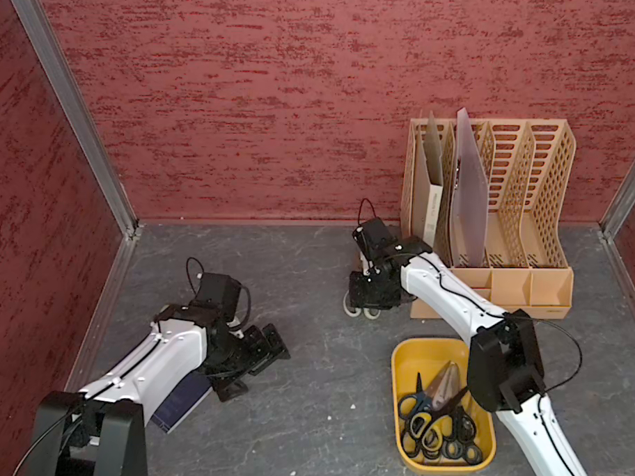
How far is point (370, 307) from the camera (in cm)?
98.6
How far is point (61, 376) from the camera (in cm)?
100.0
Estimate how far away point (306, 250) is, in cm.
119.1
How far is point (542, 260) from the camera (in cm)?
116.5
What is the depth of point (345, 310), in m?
1.043
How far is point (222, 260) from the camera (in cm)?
116.0
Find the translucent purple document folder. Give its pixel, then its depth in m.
(470, 239), 1.190 m
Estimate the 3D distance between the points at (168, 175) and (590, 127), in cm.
93.7
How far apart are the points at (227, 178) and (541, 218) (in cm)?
74.0
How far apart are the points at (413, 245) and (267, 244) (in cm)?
47.6
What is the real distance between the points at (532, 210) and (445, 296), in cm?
60.6
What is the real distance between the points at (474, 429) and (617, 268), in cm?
61.7
